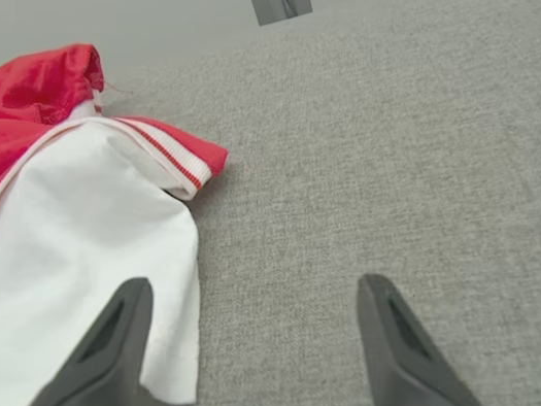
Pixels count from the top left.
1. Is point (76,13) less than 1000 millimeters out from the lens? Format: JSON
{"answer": true}
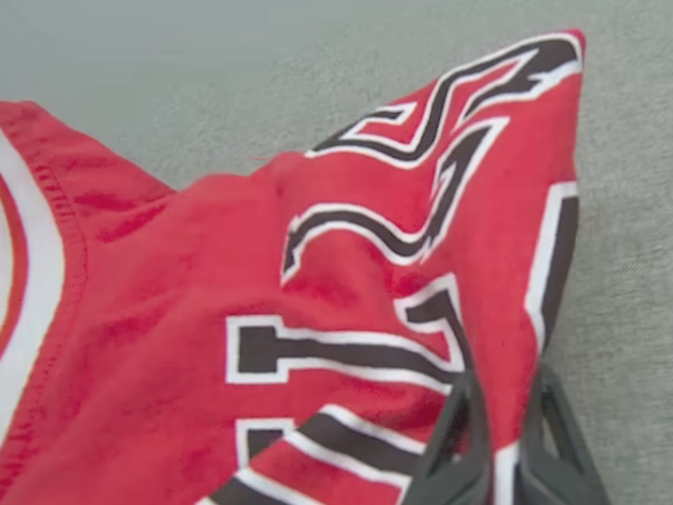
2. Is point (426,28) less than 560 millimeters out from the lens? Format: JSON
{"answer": true}
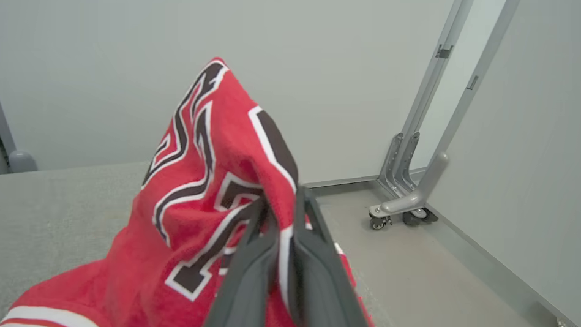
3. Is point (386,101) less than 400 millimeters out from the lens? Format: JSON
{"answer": false}
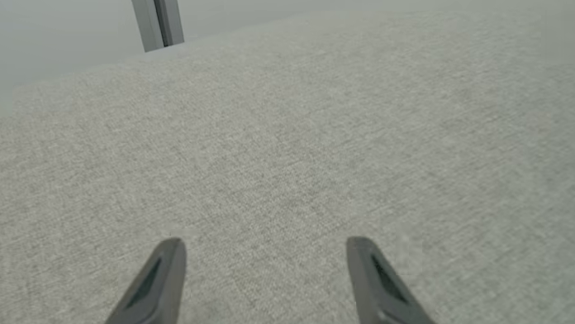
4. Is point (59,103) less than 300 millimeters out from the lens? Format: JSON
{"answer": true}
